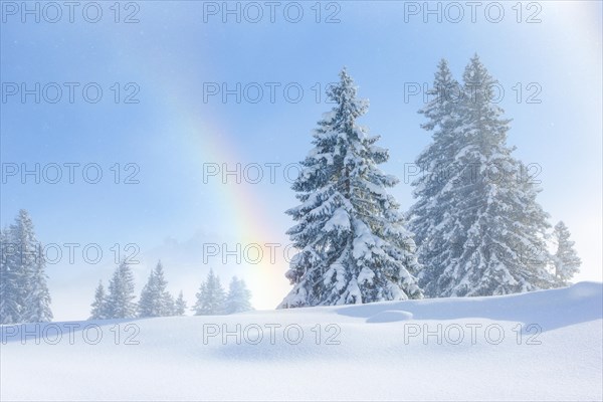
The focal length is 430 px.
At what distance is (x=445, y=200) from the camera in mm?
20609

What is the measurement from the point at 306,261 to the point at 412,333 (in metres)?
10.4

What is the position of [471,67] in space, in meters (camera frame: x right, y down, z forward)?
(8.45, -6.60, 21.45)

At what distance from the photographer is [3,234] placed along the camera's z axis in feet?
138

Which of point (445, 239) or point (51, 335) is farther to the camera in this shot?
point (445, 239)

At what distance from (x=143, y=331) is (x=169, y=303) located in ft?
162

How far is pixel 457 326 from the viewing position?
6.18 meters

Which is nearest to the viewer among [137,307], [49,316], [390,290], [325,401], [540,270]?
[325,401]

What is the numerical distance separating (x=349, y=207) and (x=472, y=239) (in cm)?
630

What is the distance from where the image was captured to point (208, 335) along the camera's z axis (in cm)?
618

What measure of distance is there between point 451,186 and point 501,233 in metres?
2.94

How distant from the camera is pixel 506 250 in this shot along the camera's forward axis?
59.9 feet

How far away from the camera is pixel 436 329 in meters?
6.08

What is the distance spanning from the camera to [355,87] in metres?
17.5

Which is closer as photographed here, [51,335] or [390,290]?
[51,335]

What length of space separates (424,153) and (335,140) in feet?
23.9

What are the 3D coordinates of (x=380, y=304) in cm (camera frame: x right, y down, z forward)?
(153, 200, 840)

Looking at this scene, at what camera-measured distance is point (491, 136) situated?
2014 cm

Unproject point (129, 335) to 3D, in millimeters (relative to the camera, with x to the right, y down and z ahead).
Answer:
(-2486, 1935, 6238)

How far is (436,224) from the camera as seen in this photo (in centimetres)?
2069

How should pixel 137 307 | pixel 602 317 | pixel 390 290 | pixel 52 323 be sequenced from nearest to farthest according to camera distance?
pixel 602 317
pixel 52 323
pixel 390 290
pixel 137 307

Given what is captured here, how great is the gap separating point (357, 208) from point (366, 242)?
1.93 meters

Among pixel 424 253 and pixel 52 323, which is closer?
pixel 52 323
